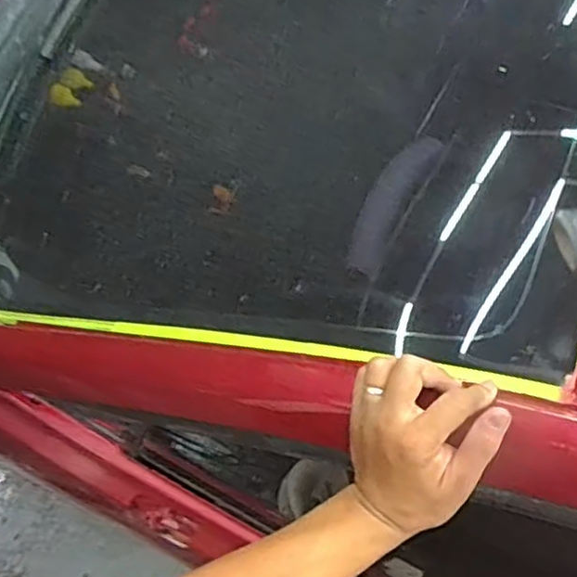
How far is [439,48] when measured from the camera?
784 millimetres

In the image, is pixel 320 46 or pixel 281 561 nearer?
pixel 281 561

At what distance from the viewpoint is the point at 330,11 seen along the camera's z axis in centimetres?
77.8

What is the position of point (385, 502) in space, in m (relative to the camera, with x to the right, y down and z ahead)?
(0.072, 0.159, 0.479)

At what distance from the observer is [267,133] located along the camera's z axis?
2.418 feet

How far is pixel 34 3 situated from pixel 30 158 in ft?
0.803

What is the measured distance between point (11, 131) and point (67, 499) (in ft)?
4.261

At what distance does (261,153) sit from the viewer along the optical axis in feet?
2.387

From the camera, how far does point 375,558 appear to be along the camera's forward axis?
475 mm

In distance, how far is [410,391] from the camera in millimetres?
467

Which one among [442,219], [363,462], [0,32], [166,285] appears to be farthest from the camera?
[0,32]

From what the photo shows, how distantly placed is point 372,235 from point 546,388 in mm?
419

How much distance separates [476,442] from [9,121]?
35.26 inches

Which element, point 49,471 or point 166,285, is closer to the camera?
point 166,285

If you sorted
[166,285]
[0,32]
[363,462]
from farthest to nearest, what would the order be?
[0,32] → [166,285] → [363,462]

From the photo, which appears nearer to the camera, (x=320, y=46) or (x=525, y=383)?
(x=525, y=383)

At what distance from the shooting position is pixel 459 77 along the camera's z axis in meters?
0.811

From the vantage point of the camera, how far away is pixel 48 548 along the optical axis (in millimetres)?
1977

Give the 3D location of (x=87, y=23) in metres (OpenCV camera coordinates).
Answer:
(-0.295, -0.391, 1.092)

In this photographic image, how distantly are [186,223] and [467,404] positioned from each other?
383 mm

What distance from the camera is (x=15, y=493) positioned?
6.644 ft

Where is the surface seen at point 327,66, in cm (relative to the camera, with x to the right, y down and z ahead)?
(4.5, -23.3, 74.2)

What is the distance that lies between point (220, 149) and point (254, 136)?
3.9 centimetres
